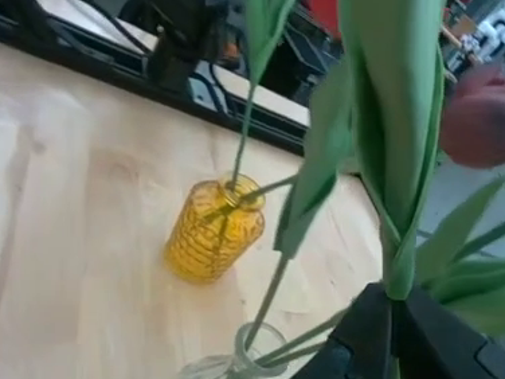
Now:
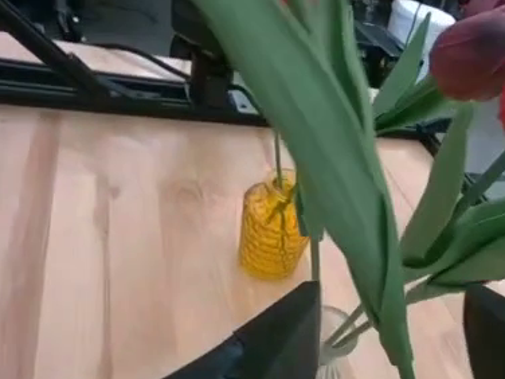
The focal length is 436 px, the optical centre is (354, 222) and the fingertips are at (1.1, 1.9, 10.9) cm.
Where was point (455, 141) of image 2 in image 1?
[476, 203]
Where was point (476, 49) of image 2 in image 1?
[490, 125]
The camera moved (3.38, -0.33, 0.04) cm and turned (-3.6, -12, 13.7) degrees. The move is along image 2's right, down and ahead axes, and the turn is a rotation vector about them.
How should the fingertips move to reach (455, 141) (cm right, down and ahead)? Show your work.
In image 1: (476, 203)
Lens distortion: small
With the camera's turn undone = (476, 203) rotated by (3.6, 12, -13.7) degrees = (570, 130)
Parallax in x = 570 - 455 = 115 px
Pixels from centre = 570 - 354 = 216 px
Depth = (focal length · move right - pixels from centre · move ahead) / parallax = (436 · 3.38 - 216 · 0.04) / 115 = (1473.68 - 8.64) / 115 = 1465.04 / 115 = 12.7 cm
Right of the camera = (x - centre x) · depth / focal length = (455 - 354) · 12.7 / 436 = 2.9 cm
Down from the camera = (y - centre y) · depth / focal length = (141 - 222) · 12.7 / 436 = -2.4 cm
From the fingertips = (right, down, depth) - fingertips = (2.9, -2.4, 12.7) - (1.1, 1.9, 10.9) = (1.8, -4.3, 1.8) cm
Between the fingers? no
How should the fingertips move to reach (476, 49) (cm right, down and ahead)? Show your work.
In image 1: (490, 125)
Lens distortion: small
With the camera's turn undone = (490, 125) rotated by (3.6, 12, -13.7) degrees = (567, 41)
Parallax in x = 567 - 476 = 91 px
Pixels from centre = 567 - 354 = 213 px
Depth = (focal length · move right - pixels from centre · move ahead) / parallax = (436 · 3.38 - 213 · 0.04) / 91 = (1473.68 - 8.52) / 91 = 1465.16 / 91 = 16.1 cm
Right of the camera = (x - centre x) · depth / focal length = (476 - 354) · 16.1 / 436 = 4.5 cm
Down from the camera = (y - centre y) · depth / focal length = (49 - 222) · 16.1 / 436 = -6.4 cm
From the fingertips = (right, down, depth) - fingertips = (4.5, -6.4, 16.1) - (1.1, 1.9, 10.9) = (3.4, -8.3, 5.2) cm
Between the fingers? no
